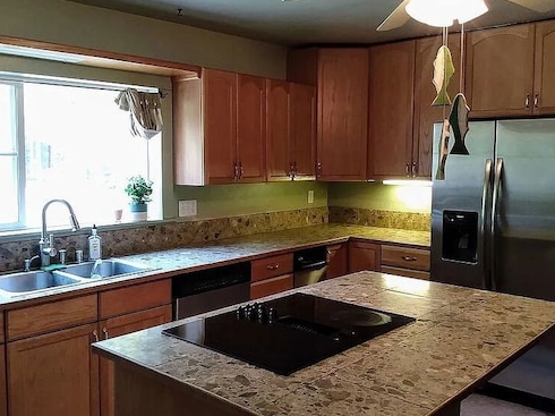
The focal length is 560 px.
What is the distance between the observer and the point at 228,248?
367cm

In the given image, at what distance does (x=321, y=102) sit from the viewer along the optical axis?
14.2 ft

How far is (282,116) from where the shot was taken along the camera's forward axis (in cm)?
409

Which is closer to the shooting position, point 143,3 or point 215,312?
point 215,312

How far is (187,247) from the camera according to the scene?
12.2ft

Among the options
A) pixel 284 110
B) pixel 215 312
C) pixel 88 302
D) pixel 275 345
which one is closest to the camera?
pixel 275 345

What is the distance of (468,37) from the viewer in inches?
153

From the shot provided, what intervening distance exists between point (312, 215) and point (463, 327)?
2973mm

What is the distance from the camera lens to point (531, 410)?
11.1 feet

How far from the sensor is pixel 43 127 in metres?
3.21

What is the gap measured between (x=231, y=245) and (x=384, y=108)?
158 cm

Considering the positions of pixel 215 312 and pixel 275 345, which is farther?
pixel 215 312

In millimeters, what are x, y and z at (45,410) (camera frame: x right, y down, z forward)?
(-1052, 921, 2533)

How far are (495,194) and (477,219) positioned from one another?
200 mm

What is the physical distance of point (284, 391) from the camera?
1.41 metres

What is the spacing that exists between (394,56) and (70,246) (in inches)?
104

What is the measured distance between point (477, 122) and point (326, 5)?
3.89 ft

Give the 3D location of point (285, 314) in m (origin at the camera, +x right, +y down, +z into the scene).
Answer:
(0.03, 0.39, 2.09)

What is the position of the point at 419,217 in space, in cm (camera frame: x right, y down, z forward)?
(112, 7, 452)

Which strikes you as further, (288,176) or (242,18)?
(288,176)

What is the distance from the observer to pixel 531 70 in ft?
11.9

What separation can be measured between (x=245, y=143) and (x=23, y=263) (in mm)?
1598

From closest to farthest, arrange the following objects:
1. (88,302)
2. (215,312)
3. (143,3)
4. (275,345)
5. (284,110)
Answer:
(275,345) → (215,312) → (88,302) → (143,3) → (284,110)
